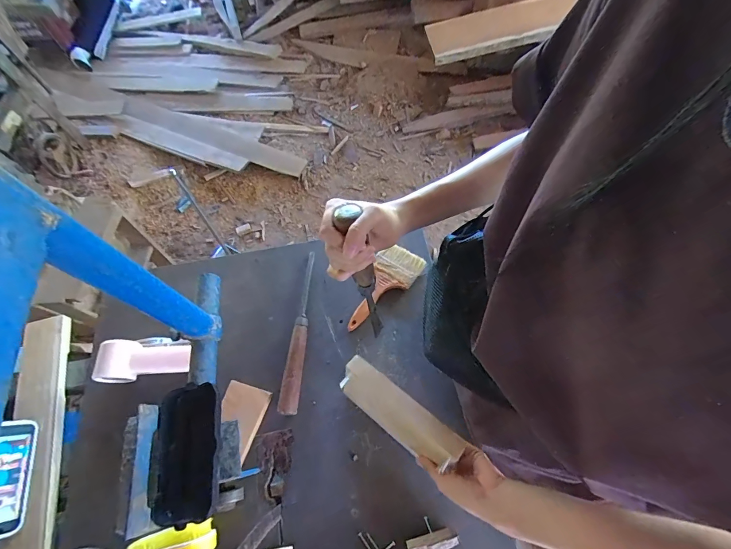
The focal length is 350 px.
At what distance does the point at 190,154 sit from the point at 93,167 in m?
0.539

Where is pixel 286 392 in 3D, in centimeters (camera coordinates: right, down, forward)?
(-12.8, 19.2, 56.1)

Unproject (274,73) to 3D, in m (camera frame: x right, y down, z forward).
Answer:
(-0.556, -1.218, 2.097)

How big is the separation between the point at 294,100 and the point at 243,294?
175.7 centimetres

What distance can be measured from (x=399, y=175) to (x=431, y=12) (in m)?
0.998

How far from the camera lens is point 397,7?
209.2 cm

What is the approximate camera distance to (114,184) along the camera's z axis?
1.767 meters

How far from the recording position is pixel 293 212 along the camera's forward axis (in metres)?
1.721

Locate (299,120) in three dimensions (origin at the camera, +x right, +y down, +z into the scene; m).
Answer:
(-0.378, -0.884, 1.981)

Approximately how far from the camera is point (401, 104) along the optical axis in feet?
6.580

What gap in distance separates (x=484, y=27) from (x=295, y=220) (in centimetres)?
125.9

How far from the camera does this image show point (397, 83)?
2.051 meters

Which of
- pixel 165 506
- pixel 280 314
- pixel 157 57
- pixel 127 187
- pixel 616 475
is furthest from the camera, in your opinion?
pixel 157 57

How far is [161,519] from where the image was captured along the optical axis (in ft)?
0.931

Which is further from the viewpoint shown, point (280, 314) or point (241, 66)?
point (241, 66)

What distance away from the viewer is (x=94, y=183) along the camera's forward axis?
70.05 inches

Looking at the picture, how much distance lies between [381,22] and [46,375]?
241.1cm

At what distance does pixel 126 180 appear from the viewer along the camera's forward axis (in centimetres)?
179.5

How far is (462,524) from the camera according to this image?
1.594 ft

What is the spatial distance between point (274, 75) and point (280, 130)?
43.9 centimetres

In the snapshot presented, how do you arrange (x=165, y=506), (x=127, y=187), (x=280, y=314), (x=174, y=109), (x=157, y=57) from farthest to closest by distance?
(x=157, y=57) > (x=174, y=109) > (x=127, y=187) > (x=280, y=314) > (x=165, y=506)

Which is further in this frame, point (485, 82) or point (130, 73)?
point (130, 73)

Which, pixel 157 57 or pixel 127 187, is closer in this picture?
pixel 127 187
